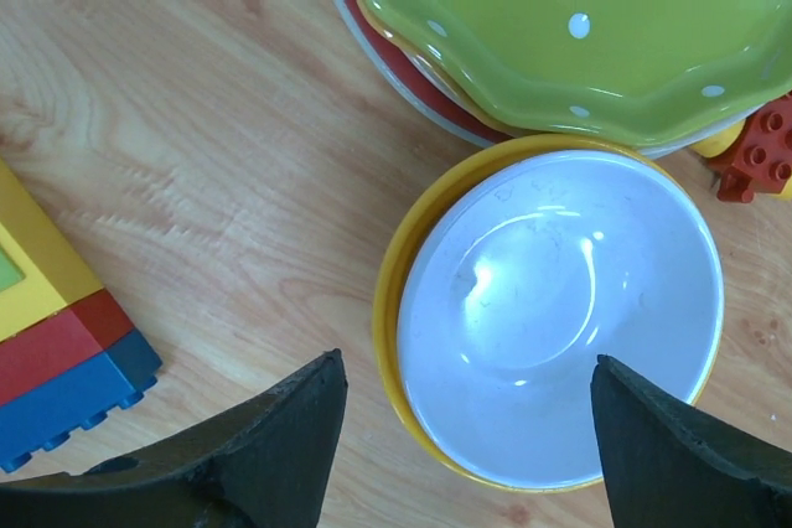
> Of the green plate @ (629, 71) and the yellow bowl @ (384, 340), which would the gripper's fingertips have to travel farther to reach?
The green plate.
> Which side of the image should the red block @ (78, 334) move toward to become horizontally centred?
Right.
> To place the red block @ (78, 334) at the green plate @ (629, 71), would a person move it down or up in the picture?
Up.
